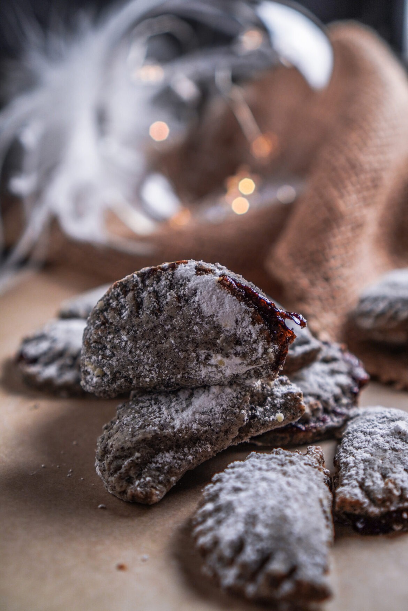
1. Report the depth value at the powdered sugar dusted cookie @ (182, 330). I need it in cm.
roughly 23 cm
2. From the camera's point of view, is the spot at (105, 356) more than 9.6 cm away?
yes
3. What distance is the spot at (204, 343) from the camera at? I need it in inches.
roughly 9 in
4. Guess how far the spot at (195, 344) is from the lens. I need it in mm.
roughly 227 mm
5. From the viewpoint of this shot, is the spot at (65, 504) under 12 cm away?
no
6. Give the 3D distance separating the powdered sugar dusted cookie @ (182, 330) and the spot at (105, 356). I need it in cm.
roughly 3 cm
